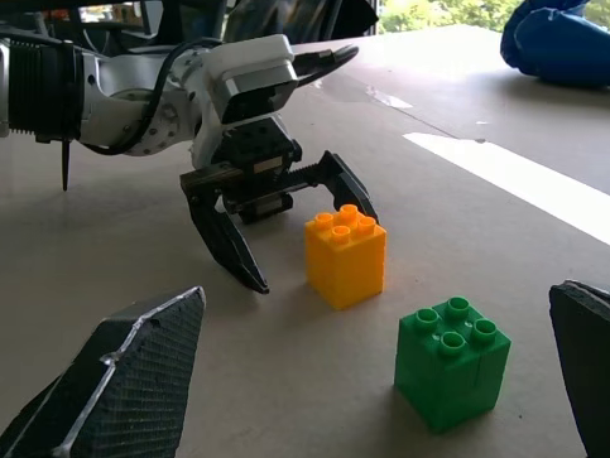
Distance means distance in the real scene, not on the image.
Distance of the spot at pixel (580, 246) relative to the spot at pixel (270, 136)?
0.203 m.

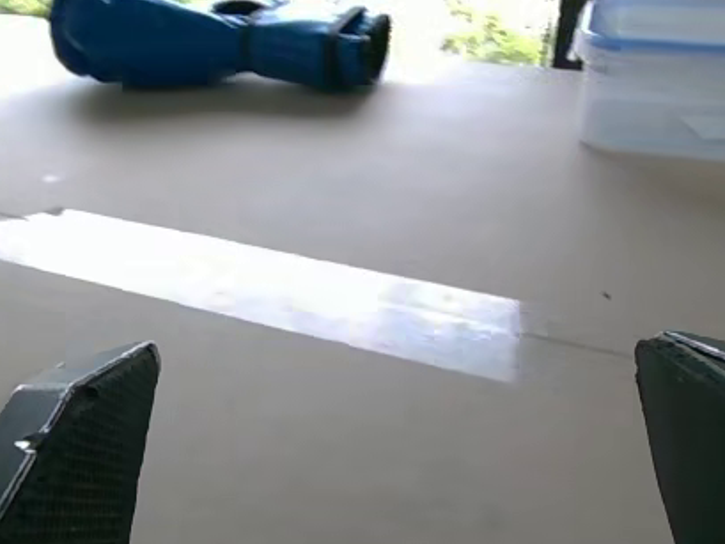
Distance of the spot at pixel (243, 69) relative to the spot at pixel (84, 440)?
0.540 m.

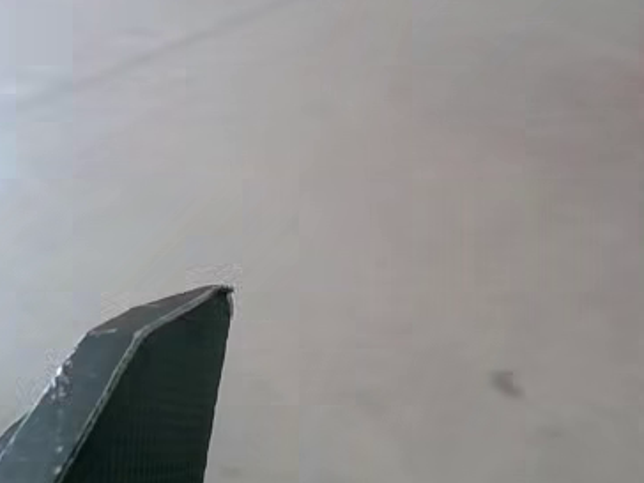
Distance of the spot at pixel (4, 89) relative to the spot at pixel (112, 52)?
0.048 m.

